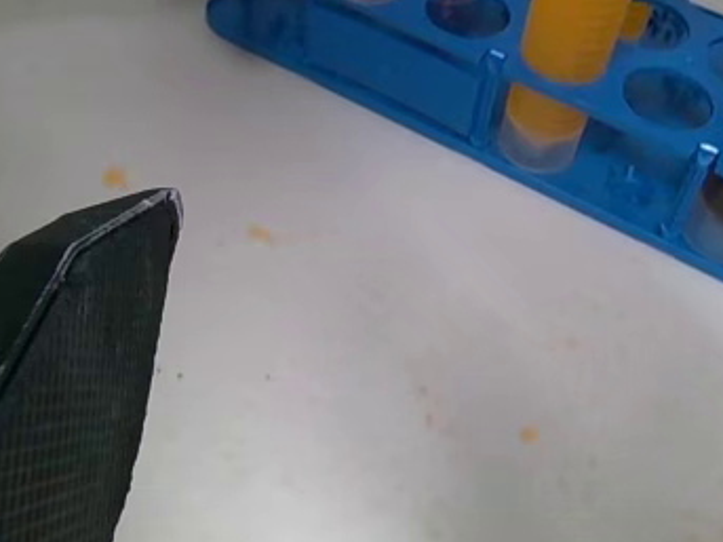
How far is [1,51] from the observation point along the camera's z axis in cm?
30.7

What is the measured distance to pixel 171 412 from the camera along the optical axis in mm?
235

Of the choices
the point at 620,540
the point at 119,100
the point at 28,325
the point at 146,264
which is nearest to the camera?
the point at 28,325

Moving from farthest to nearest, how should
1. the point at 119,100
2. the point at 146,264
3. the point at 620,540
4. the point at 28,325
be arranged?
the point at 119,100 > the point at 620,540 > the point at 146,264 > the point at 28,325

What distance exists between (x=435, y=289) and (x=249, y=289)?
0.057 meters

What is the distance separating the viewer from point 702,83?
0.259 meters

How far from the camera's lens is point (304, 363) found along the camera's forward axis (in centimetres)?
24.6

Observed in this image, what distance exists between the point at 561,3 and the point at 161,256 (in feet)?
0.594

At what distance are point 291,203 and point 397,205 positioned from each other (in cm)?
3.5

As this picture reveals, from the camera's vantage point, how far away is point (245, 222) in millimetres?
273

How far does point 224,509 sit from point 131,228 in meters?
0.151

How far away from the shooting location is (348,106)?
0.304 meters

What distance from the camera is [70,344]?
0.235 feet

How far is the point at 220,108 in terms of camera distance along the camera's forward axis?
0.301m

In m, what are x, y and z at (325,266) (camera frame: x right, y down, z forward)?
(-0.011, -0.002, 0.265)

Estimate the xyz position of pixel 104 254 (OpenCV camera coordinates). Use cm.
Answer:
(-2.4, -0.2, 8.0)

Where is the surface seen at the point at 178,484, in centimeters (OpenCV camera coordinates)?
(-4.7, 5.5, 22.5)

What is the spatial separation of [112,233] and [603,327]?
202 millimetres

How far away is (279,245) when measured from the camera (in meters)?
0.268

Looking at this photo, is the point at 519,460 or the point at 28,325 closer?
the point at 28,325

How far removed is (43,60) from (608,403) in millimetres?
231

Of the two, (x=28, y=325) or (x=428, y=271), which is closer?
(x=28, y=325)

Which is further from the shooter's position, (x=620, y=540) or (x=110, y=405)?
(x=620, y=540)
